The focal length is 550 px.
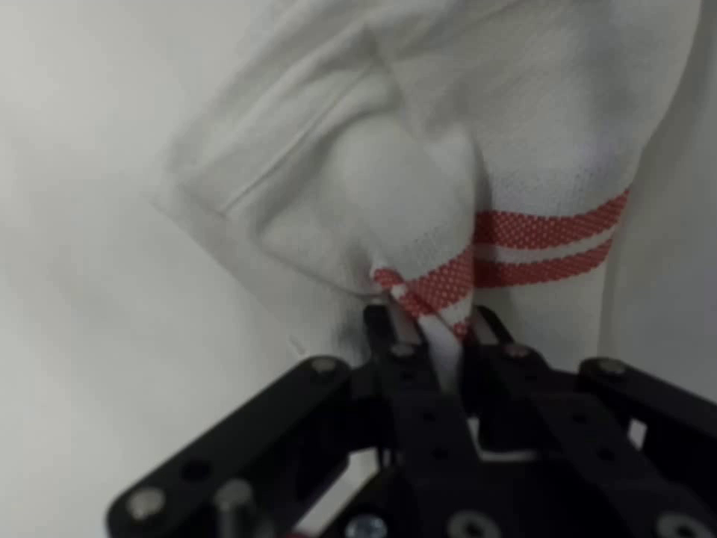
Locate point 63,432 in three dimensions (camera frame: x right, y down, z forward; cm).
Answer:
(-11.8, 6.5, 21.2)

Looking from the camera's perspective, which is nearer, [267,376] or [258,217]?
[258,217]

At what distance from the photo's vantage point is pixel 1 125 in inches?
6.55

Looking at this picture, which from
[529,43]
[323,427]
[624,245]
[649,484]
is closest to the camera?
[649,484]

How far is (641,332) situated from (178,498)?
0.16 metres

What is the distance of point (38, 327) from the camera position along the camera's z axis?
0.637 feet

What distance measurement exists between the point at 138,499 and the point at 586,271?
0.13 meters

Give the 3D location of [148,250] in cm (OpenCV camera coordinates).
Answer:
(-7.1, -0.6, 18.2)

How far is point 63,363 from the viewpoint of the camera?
0.656ft

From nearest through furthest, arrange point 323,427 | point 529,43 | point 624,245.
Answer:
point 323,427 < point 529,43 < point 624,245

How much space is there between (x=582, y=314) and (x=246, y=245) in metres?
0.10

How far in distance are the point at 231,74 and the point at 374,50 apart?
0.133 feet

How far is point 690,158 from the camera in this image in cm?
16.6

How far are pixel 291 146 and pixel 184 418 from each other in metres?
0.12

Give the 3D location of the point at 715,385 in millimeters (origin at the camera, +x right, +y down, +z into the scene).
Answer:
(121, 40, 196)

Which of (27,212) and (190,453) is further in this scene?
(27,212)

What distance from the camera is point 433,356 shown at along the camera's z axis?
0.15 m

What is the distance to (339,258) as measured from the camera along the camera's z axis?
0.535 feet

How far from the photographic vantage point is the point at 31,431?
0.21 meters

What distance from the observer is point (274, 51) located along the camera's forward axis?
14.7 centimetres

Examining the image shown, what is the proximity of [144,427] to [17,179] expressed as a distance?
0.10 meters

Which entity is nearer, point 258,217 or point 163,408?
point 258,217

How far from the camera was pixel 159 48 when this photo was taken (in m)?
0.15
